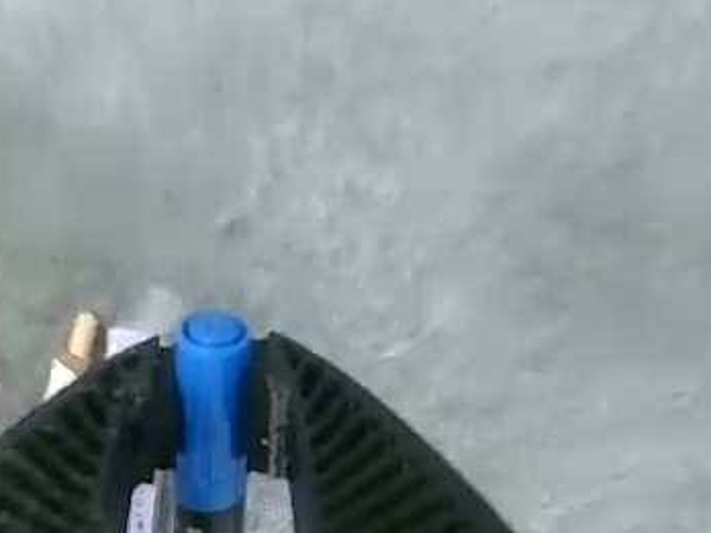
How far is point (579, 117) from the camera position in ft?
0.813

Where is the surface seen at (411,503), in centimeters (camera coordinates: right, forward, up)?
(0.6, 9.9, -2.5)

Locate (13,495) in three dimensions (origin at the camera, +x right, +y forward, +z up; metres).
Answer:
(-0.035, 0.094, -0.024)

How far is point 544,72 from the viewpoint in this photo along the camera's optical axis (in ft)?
0.806

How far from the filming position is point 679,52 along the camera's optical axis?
248mm

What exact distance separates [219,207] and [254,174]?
0.041 feet

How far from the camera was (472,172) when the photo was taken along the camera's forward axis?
9.71 inches

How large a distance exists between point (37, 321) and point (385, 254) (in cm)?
9.4

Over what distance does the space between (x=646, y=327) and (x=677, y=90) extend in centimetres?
6.2

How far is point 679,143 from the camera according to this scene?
0.251 meters

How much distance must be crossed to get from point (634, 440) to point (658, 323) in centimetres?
3.2

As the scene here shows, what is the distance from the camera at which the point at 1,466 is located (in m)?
0.099

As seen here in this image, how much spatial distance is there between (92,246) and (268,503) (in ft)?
0.276

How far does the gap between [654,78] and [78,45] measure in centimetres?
15.0

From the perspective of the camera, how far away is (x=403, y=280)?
0.814ft

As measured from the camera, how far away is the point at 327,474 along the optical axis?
0.105 m

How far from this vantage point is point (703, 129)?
0.823 feet

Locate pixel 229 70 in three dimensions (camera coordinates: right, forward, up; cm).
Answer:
(-3.3, 23.9, 5.1)
